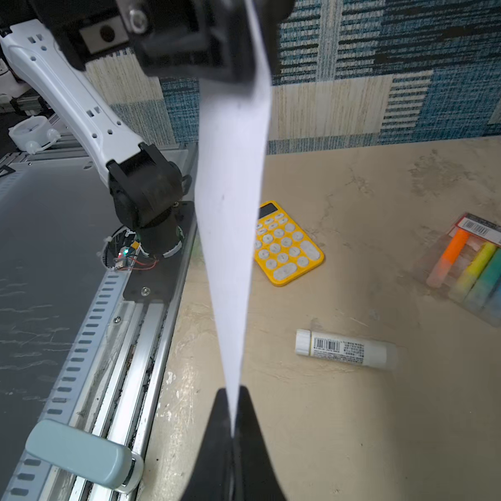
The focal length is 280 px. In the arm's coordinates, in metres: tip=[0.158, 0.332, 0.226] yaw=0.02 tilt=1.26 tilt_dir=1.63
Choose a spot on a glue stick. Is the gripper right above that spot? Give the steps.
Glue stick: at (332, 347)
Going straight down, the gripper lands at: (228, 408)
Error right in the picture ≈ 0.088 m
Error up in the picture ≈ 0.108 m
Picture right, in the arm's axes = (cos(yaw), sin(yaw)) = (cos(0.02), sin(0.02)) = (1.000, 0.020)
Picture up, in the arm's axes = (-sin(yaw), cos(yaw)) = (-0.020, 1.000)
Move = error right × picture right + error up × picture up = 0.088 × (1.000, 0.020) + 0.108 × (-0.020, 1.000) = (0.086, 0.110) m
Target = tip + move = (0.158, 0.332) + (0.086, 0.110) = (0.244, 0.442) m
Length of the move = √(0.086² + 0.110²) = 0.140 m
Lined up (within 0.02 m)? 0.140 ≥ 0.02, so no
